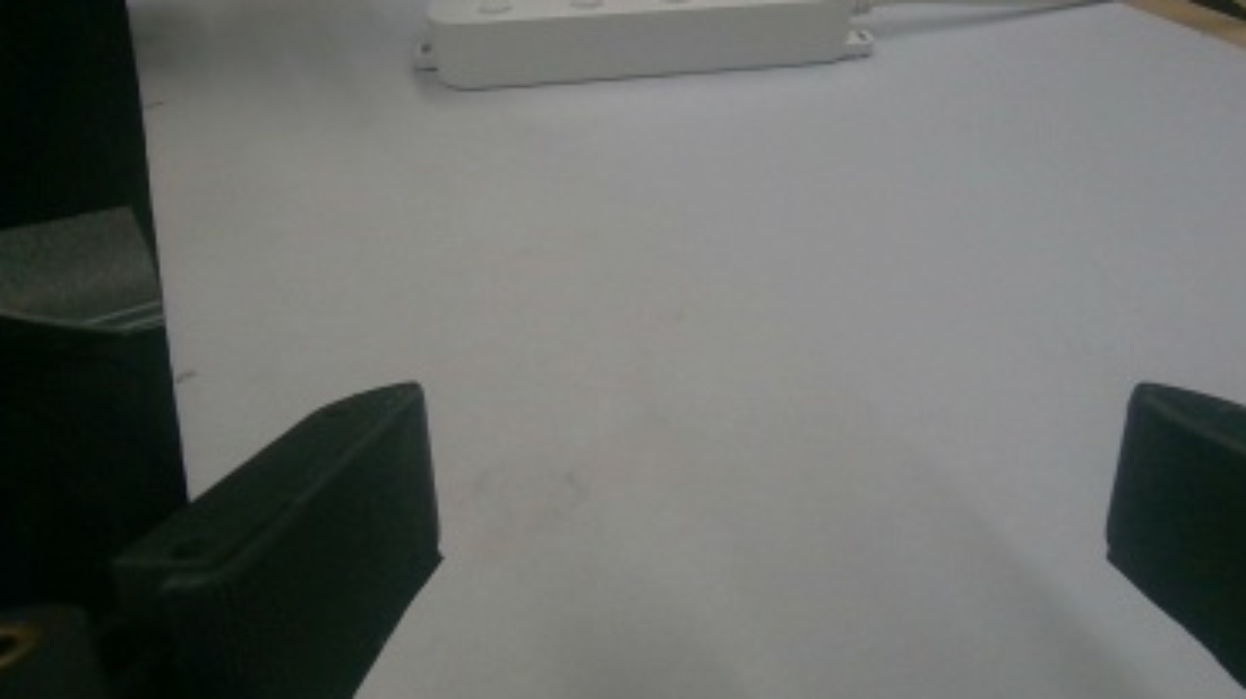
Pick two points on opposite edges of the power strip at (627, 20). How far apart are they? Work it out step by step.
Physical span ≈ 19.6 cm
Endpoints: (431, 33), (854, 7)
Apparent span = √((854 − 431)² + (33 − 7)²) = 424 px
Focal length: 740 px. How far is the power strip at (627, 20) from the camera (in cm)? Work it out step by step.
Distance = focal length × physical span / apparent span = 740 × 19.6 / 424 = 34.2 cm
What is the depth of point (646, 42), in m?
0.343
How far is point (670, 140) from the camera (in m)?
0.312
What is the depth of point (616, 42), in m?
0.341
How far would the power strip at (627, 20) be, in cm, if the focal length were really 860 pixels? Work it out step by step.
Distance = focal length × physical span / apparent span = 860 × 19.6 / 424 = 39.8 cm
